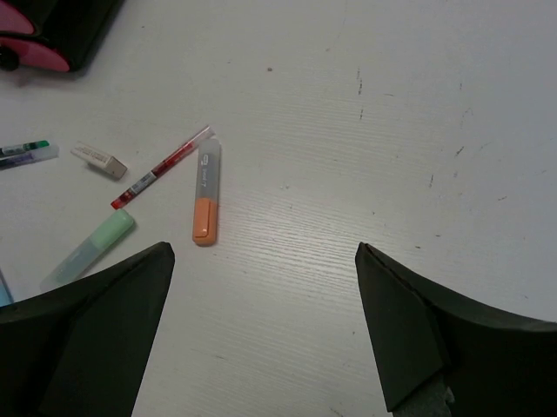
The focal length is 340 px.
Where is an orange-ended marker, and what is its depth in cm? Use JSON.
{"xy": [205, 215], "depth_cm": 34.3}
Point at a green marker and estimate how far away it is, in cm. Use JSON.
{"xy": [16, 149], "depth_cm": 42.7}
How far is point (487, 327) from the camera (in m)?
0.061
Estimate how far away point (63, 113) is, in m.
0.443
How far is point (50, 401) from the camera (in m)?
0.073
